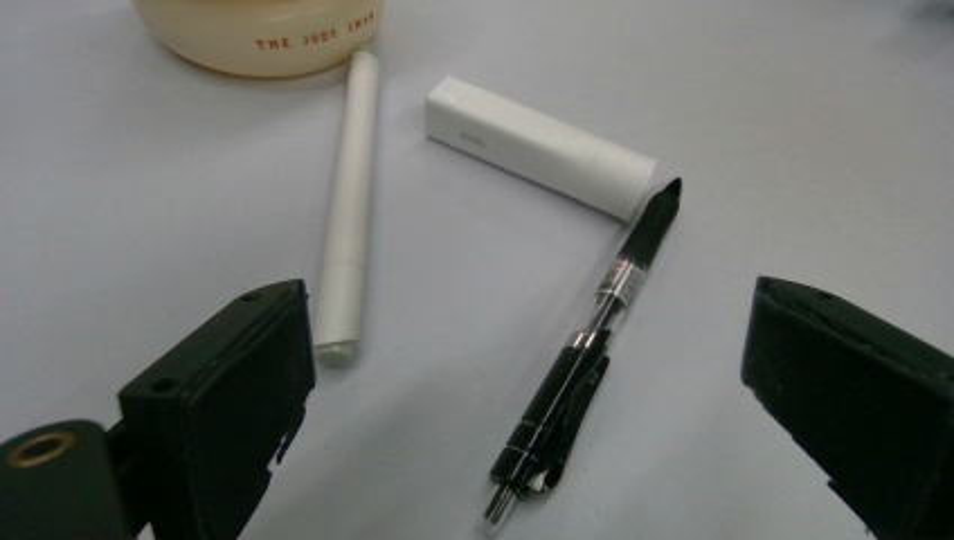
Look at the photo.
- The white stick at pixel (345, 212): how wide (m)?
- 0.013m.
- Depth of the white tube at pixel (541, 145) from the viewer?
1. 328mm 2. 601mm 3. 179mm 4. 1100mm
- 3.
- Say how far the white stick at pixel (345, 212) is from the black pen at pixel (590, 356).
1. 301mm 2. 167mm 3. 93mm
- 3.
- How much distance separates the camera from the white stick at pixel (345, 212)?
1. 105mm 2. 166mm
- 2.
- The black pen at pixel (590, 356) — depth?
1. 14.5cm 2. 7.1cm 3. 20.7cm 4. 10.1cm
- 1.
